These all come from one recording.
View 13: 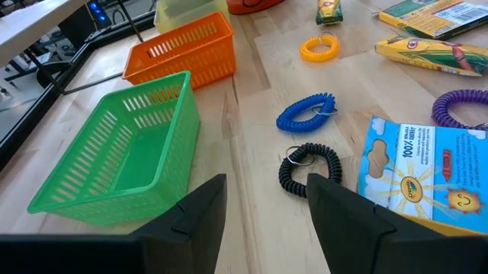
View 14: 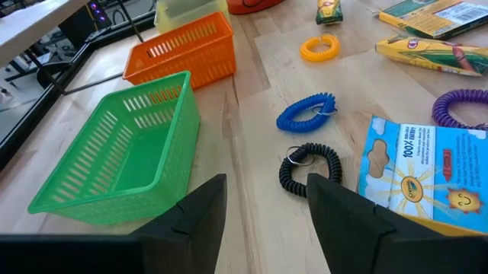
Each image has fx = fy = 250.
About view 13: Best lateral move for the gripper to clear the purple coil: left.
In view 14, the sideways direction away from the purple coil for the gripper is left.
